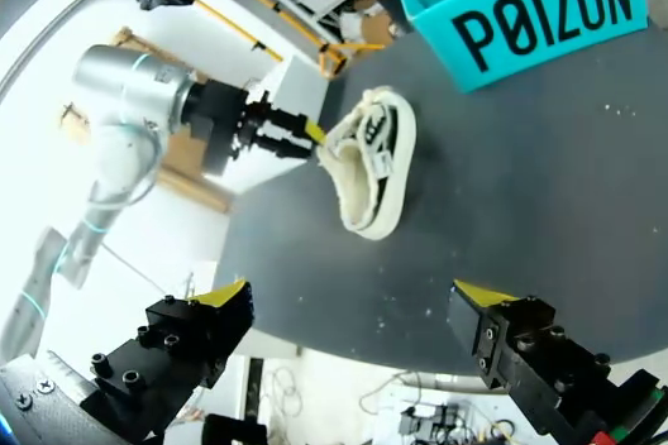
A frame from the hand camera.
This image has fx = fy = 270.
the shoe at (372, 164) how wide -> about 141 mm
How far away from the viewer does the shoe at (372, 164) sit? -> about 350 mm
